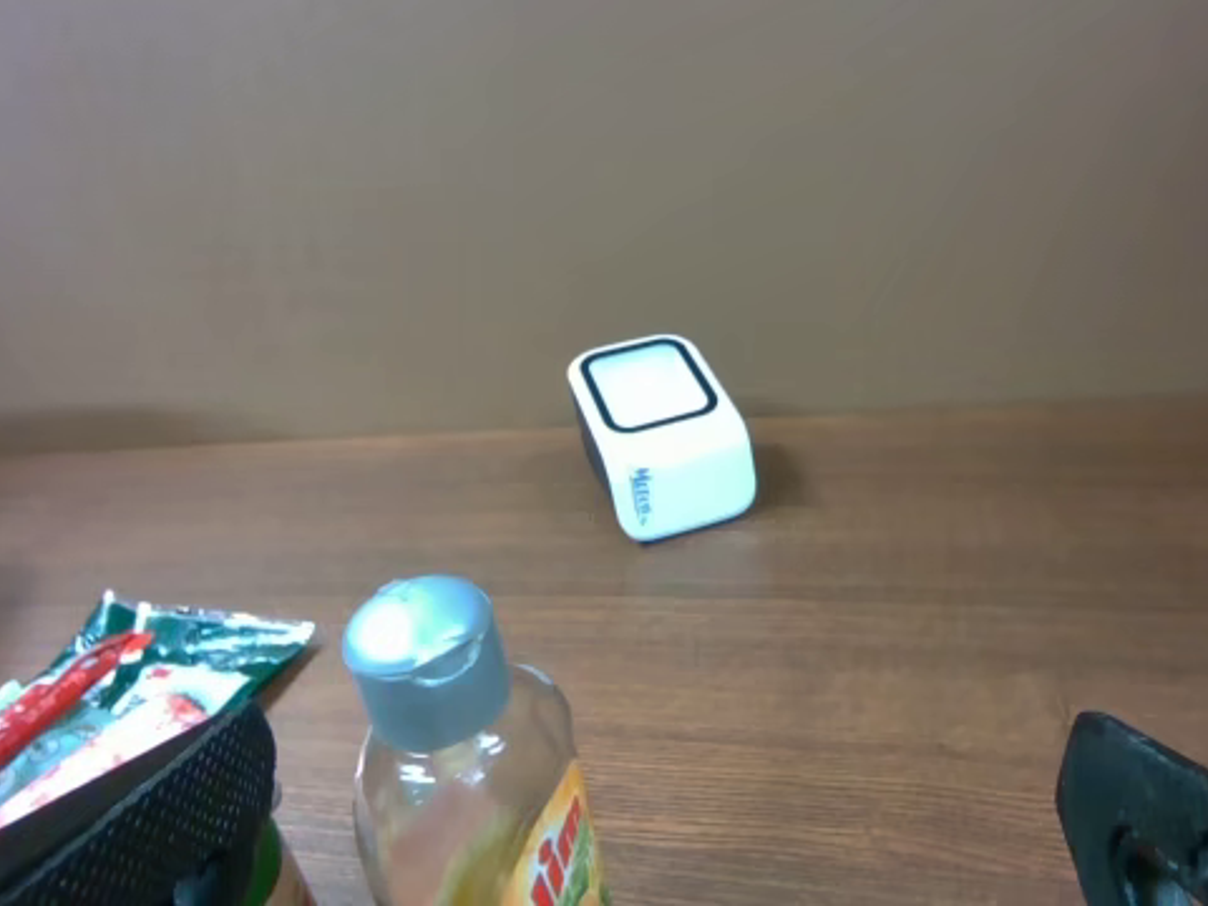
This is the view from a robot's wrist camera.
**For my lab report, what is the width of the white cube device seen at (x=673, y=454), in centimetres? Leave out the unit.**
9.3

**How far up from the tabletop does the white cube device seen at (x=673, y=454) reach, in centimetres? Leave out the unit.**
8.6

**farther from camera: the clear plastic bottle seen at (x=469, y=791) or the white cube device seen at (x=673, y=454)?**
white cube device

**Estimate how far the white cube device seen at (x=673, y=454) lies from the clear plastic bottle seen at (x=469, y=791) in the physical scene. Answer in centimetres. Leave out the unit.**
31.7

